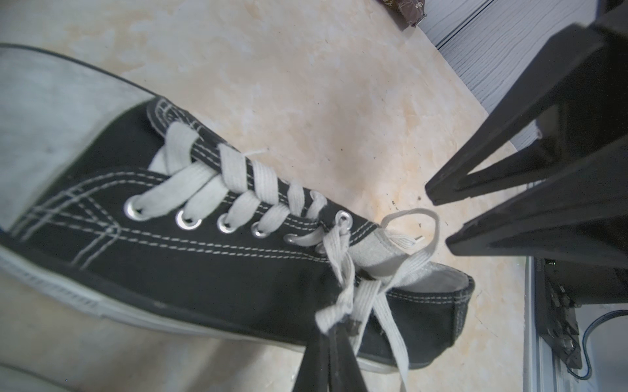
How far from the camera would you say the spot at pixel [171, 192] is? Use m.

0.076 m

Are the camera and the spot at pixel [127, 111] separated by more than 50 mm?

yes

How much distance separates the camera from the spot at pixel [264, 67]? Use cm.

18.7 cm

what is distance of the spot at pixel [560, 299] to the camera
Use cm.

26.9 cm

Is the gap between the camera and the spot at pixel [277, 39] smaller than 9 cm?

no

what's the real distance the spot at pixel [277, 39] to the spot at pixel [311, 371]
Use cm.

24.3 cm

